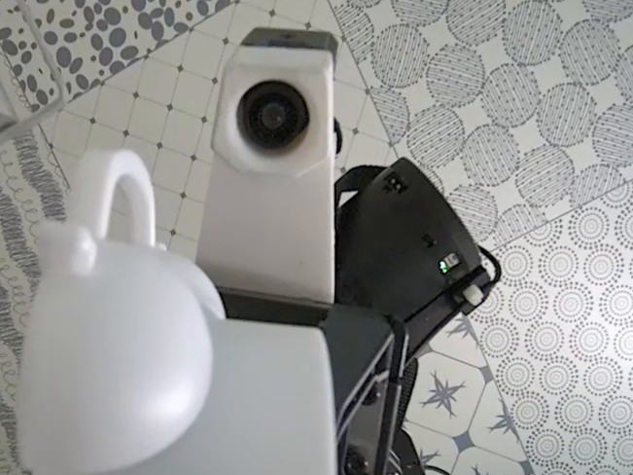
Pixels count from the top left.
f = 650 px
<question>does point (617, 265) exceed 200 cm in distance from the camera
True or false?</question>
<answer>False.</answer>
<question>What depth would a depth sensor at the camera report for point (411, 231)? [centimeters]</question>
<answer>Approx. 29.6 cm.</answer>
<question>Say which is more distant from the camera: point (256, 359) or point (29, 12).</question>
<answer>Point (29, 12).</answer>
